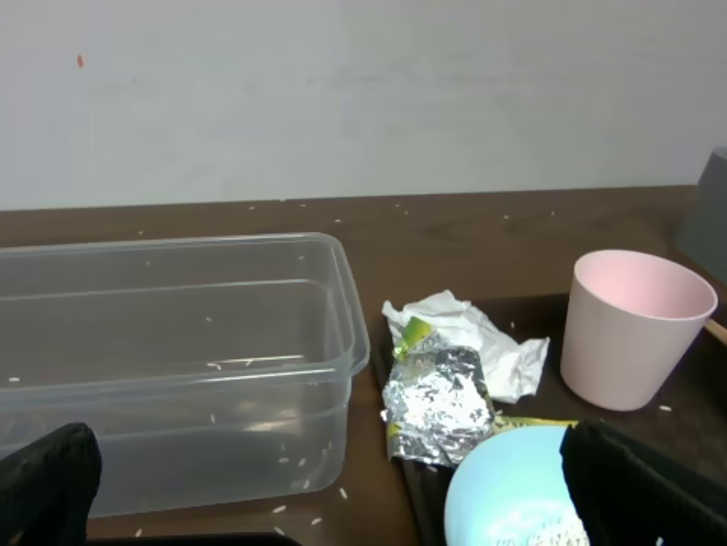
- more remote of the surface at (x=11, y=495) and the surface at (x=533, y=132): the surface at (x=533, y=132)
- measured depth of the surface at (x=458, y=258): 19.5 in
- the surface at (x=149, y=208) distance from lens: 22.6 in
- more remote of the surface at (x=521, y=461) and the surface at (x=244, y=61): the surface at (x=244, y=61)
